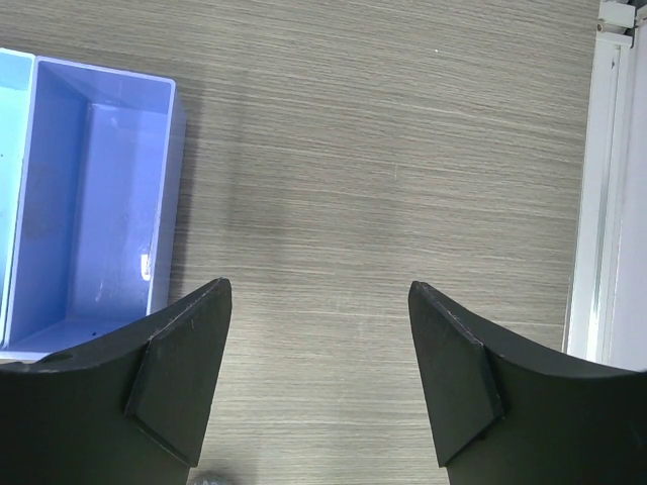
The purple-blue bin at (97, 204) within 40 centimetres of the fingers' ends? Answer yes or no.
Yes.
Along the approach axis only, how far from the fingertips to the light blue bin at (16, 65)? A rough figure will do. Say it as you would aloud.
Fourteen centimetres.
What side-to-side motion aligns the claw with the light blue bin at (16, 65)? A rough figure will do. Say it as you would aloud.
Left eighteen centimetres.
